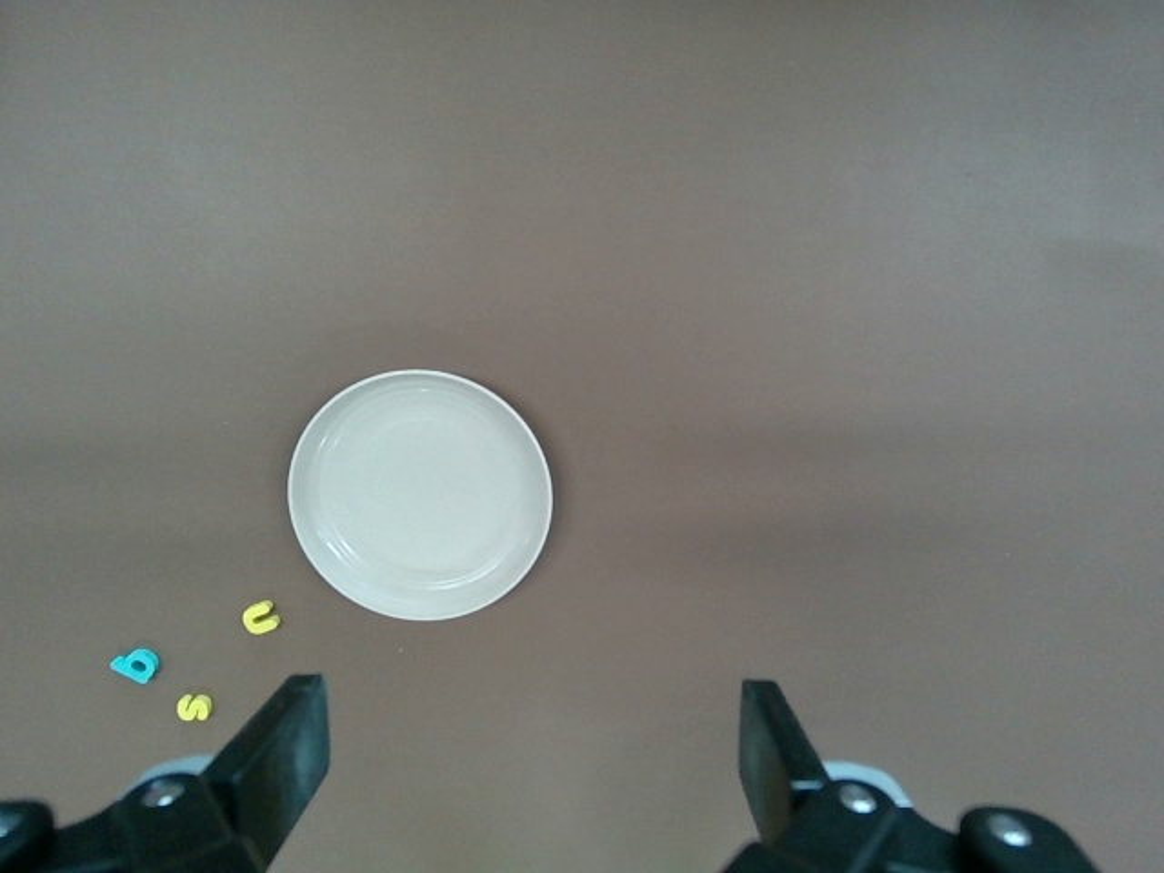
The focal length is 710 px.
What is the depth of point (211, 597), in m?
0.57
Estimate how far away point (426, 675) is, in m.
0.59
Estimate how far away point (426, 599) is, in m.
0.56
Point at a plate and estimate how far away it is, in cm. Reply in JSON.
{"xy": [419, 482], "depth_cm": 55.0}
